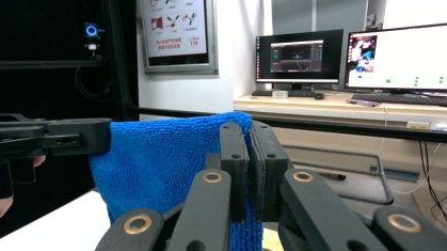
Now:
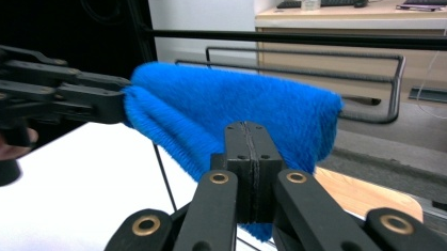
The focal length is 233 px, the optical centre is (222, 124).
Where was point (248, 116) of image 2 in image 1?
hidden
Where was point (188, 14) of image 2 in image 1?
[173, 96]
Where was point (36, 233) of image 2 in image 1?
out of view
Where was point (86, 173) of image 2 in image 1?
out of view
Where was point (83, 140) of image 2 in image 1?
[72, 217]
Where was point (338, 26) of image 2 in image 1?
[304, 113]
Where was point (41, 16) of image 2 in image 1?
[34, 91]
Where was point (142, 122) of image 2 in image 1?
moved
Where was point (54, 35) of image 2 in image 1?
[42, 109]
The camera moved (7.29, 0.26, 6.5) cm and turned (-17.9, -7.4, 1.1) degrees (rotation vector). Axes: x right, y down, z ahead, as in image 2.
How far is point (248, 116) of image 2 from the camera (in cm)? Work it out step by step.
Match in image 1: hidden, so can't triangulate
Estimated depth ≈ 14.7 cm
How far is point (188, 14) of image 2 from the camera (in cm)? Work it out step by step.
Match in image 1: (173, 96)
Lens distortion: small
With the camera's turn undone = (173, 96) rotated by (17.9, 7.4, -1.1) degrees = (200, 19)
Shift in x = 200 - 188 = 12 px
Pixels from centre = 200 - 222 = -22 px
Depth = (focal length · move right - pixels from centre · move ahead) / shift = (233 · 7.29 - (-22) · 6.5) / 12 = (1698.57 - (-143)) / 12 = 1841.57 / 12 = 153.5 cm
